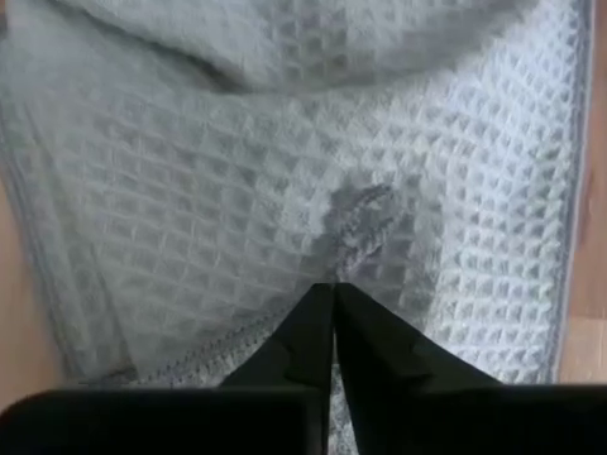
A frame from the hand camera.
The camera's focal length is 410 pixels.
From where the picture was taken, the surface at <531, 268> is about 5.3 in away.
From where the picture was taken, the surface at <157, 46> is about 4.9 in away.
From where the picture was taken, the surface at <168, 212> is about 4.7 in away.
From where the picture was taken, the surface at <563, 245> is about 5.4 in away.
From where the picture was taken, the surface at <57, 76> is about 4.7 in away.
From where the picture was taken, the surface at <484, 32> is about 5.3 in away.
